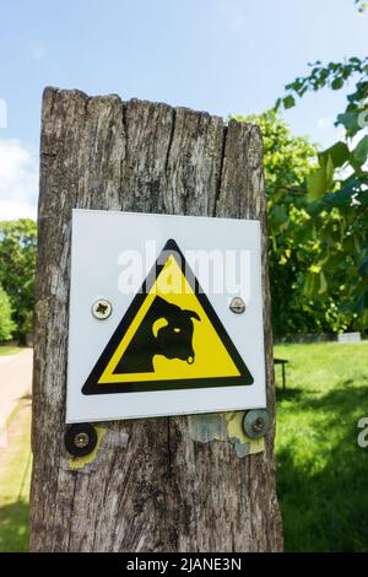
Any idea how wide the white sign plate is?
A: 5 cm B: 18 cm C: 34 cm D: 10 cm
D: 10 cm
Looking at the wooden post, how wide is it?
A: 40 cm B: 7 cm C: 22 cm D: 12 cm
D: 12 cm
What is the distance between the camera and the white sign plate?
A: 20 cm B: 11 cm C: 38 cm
C: 38 cm
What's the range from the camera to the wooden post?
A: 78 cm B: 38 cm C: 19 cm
B: 38 cm
